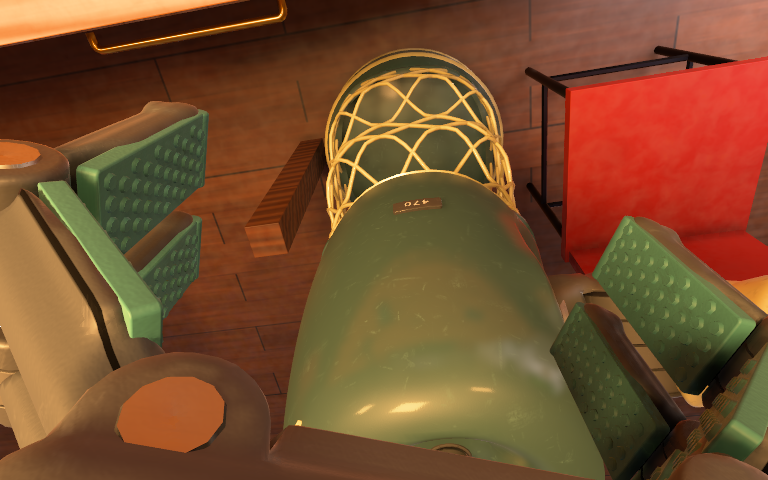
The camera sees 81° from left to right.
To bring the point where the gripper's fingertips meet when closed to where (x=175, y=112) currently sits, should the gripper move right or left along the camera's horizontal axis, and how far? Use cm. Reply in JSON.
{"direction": "left", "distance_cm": 5.2}

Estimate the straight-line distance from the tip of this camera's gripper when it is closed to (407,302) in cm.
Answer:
28.0

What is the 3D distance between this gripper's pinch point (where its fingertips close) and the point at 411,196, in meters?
0.47

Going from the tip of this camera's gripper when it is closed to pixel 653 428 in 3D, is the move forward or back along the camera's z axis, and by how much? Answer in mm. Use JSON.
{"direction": "back", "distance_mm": 31}

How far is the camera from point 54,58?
4.813 ft

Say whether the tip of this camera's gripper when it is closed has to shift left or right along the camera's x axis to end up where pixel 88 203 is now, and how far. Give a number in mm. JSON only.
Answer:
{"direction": "left", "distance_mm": 54}

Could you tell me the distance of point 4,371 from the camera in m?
0.08

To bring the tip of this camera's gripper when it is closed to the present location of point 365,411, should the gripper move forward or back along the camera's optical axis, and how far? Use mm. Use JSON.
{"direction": "forward", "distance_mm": 222}

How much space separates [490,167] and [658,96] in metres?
0.47

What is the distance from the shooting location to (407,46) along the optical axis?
1425 mm

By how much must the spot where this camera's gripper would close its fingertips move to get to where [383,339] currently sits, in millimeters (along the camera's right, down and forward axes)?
(-5, 82, 250)

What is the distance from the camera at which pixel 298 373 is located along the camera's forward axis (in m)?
0.44

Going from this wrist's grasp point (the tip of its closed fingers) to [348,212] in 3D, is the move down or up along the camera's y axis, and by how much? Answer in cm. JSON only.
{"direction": "up", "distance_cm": 4.3}

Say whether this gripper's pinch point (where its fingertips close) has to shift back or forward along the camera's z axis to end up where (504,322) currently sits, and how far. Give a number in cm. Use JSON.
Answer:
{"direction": "forward", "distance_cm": 25.1}

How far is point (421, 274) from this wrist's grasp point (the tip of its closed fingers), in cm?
30.4

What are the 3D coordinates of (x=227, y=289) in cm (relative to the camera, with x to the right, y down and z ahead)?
(-66.0, 20.9, 189.2)

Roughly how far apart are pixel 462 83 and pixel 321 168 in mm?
553

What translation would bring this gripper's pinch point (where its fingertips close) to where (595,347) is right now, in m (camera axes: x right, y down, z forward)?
(0.053, 0.028, -0.006)

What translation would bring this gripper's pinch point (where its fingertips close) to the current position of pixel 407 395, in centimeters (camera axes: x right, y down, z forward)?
(1.3, 11.8, 21.6)

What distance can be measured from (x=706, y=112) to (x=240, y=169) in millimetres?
1401
